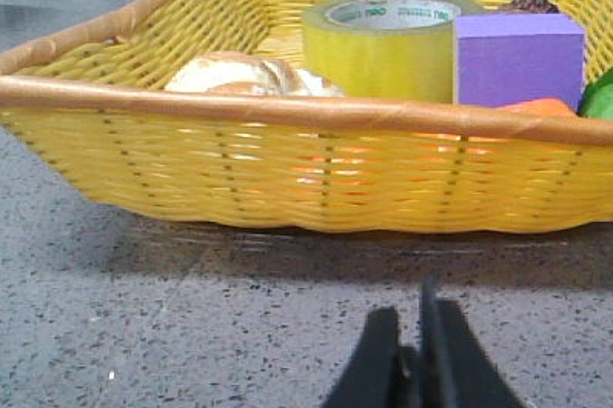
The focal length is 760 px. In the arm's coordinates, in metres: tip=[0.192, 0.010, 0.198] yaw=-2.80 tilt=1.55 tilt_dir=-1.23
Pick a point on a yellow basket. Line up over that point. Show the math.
Yellow basket: at (359, 153)
Where the gripper would land: below the picture
Offset right in the picture ≈ -0.018 m
Offset up in the picture ≈ 0.146 m
Picture right, in the arm's axes = (cos(yaw), sin(yaw)) = (cos(-2.80), sin(-2.80)) = (-0.942, -0.335)
Picture up, in the arm's axes = (-sin(yaw), cos(yaw)) = (0.335, -0.942)
Move = offset right × picture right + offset up × picture up = -0.018 × (-0.942, -0.335) + 0.146 × (0.335, -0.942) = (0.066, -0.132) m
New position = tip + move = (0.192, 0.010) + (0.066, -0.132) = (0.258, -0.122) m
Length of the move = √(0.066² + (-0.132)²) = 0.148 m
Lined up before moving (within 0.02 m)? 0.148 ≥ 0.02, so no
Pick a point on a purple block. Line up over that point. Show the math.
Purple block: at (516, 59)
Where the gripper would land: below the picture
Offset right in the picture ≈ 0.050 m
Offset up in the picture ≈ 0.250 m
Picture right, in the arm's axes = (cos(yaw), sin(yaw)) = (cos(-2.80), sin(-2.80)) = (-0.942, -0.335)
Picture up, in the arm's axes = (-sin(yaw), cos(yaw)) = (0.335, -0.942)
Move = offset right × picture right + offset up × picture up = 0.050 × (-0.942, -0.335) + 0.250 × (0.335, -0.942) = (0.037, -0.252) m
New position = tip + move = (0.192, 0.010) + (0.037, -0.252) = (0.229, -0.242) m
Length of the move = √(0.037² + (-0.252)²) = 0.255 m
Lined up before moving (within 0.02 m)? 0.255 ≥ 0.02, so no
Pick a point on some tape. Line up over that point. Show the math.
Tape: at (382, 43)
Where the gripper would land: below the picture
Offset right in the picture ≈ -0.015 m
Offset up in the picture ≈ 0.302 m
Picture right, in the arm's axes = (cos(yaw), sin(yaw)) = (cos(-2.80), sin(-2.80)) = (-0.942, -0.335)
Picture up, in the arm's axes = (-sin(yaw), cos(yaw)) = (0.335, -0.942)
Move = offset right × picture right + offset up × picture up = -0.015 × (-0.942, -0.335) + 0.302 × (0.335, -0.942) = (0.115, -0.279) m
New position = tip + move = (0.192, 0.010) + (0.115, -0.279) = (0.307, -0.269) m
Length of the move = √(0.115² + (-0.279)²) = 0.302 m
Lined up before moving (within 0.02 m)? 0.302 ≥ 0.02, so no
